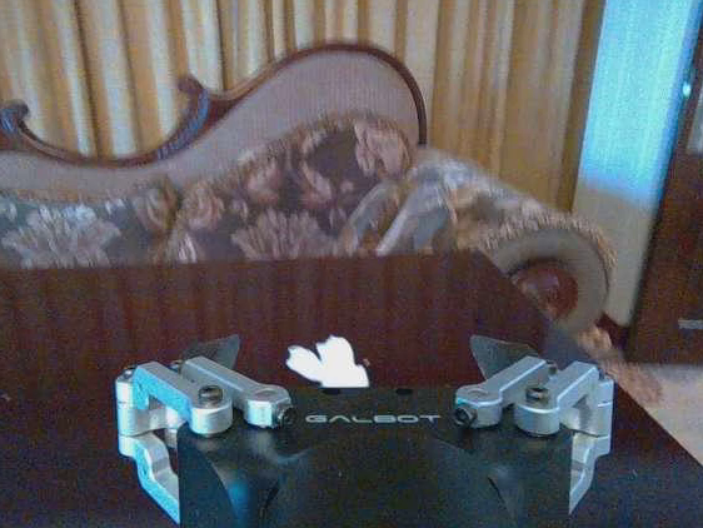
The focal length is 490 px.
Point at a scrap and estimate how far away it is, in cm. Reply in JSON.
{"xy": [328, 362], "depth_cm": 37.2}
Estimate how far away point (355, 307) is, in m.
0.471
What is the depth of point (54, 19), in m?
1.949
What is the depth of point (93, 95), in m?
2.078
